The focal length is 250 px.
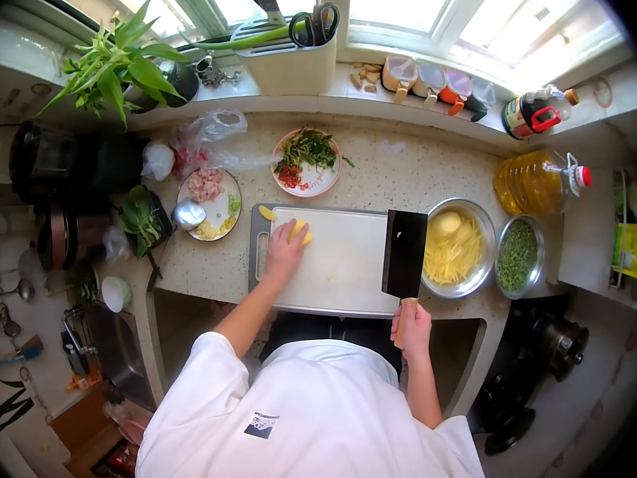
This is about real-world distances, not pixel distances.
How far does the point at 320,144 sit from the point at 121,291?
0.81m

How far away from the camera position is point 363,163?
2.079 feet

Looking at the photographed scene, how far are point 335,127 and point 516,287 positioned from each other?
2.478 feet

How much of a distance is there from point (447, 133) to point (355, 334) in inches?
24.10

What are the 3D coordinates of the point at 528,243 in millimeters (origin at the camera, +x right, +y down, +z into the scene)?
(677, 20, 572)

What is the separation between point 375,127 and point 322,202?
0.818 ft

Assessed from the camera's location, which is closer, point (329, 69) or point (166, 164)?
point (329, 69)

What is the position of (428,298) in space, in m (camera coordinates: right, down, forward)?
(0.325, 0.175, 0.661)

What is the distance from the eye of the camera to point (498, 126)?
0.47 meters

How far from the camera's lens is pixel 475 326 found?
82.8 centimetres

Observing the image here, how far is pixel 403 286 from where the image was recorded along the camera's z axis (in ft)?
1.58

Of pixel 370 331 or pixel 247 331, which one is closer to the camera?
pixel 247 331

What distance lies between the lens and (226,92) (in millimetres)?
487

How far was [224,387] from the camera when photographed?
280 millimetres

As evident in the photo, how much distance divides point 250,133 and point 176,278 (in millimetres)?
502

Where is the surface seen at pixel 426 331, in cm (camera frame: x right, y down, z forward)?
(21.9, 18.5, 43.8)

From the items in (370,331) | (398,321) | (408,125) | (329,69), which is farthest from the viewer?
(370,331)

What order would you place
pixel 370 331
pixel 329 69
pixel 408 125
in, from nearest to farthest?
1. pixel 329 69
2. pixel 408 125
3. pixel 370 331

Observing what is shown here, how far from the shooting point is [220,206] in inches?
25.46

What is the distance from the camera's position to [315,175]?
631 mm

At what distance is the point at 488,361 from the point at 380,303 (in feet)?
1.77

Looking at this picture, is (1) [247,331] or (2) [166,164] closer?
(1) [247,331]

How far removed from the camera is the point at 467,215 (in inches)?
23.01
